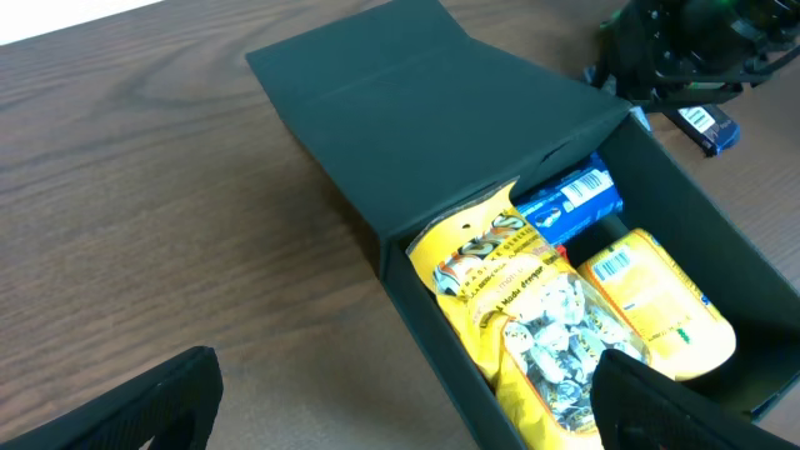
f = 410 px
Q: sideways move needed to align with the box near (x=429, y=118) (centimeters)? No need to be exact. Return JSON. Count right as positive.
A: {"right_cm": 2}
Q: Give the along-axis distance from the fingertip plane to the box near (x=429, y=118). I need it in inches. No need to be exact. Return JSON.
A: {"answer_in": 9}
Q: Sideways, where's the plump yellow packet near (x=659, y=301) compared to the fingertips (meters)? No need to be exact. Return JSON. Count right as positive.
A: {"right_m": 0.16}
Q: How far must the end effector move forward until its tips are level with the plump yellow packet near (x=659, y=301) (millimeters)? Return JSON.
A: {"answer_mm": 137}
